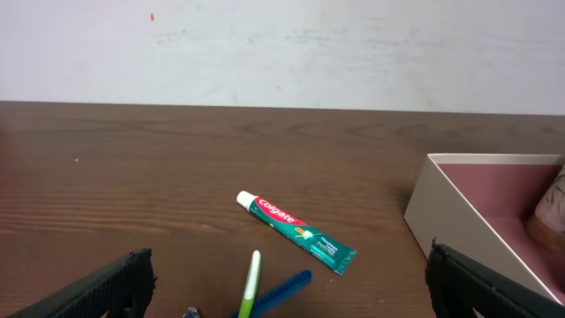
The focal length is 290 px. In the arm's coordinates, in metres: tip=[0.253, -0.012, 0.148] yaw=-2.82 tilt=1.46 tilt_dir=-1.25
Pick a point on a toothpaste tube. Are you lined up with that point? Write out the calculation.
Toothpaste tube: at (320, 246)
Going straight down, the gripper lands: below the picture
Offset right in the picture ≈ 0.047 m
Offset up in the picture ≈ 0.136 m
Picture right, in the arm's axes = (cos(yaw), sin(yaw)) = (cos(-2.82), sin(-2.82)) = (-0.949, -0.316)
Picture up, in the arm's axes = (-sin(yaw), cos(yaw)) = (0.316, -0.949)
Move = offset right × picture right + offset up × picture up = 0.047 × (-0.949, -0.316) + 0.136 × (0.316, -0.949) = (-0.002, -0.144) m
Goal = tip + move = (0.253, -0.012) + (-0.002, -0.144) = (0.251, -0.156) m
Length of the move = √((-0.002)² + (-0.144)²) = 0.144 m
Lined up (within 0.02 m)? 0.144 ≥ 0.02, so no
